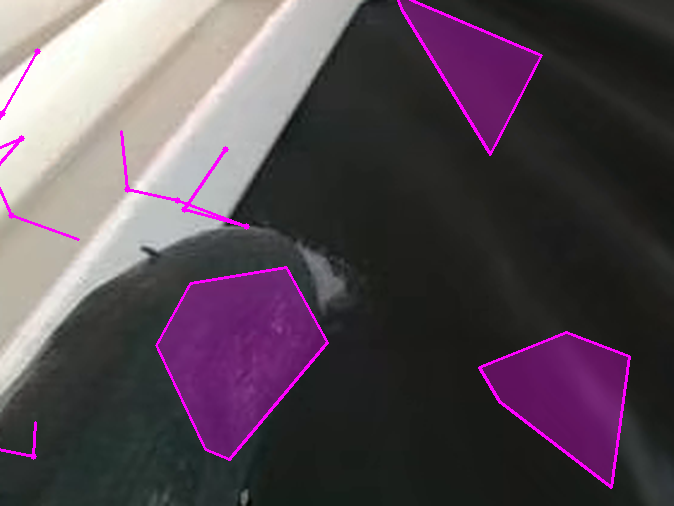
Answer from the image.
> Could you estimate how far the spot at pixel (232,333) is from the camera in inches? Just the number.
3
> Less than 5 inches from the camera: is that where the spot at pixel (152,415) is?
yes
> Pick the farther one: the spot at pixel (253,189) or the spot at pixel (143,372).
spot at pixel (253,189)
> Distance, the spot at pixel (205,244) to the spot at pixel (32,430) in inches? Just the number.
1
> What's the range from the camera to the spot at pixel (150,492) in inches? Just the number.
3
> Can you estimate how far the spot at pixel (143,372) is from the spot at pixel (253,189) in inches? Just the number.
8
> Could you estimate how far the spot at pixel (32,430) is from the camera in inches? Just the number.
3
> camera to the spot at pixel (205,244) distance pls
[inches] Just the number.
4
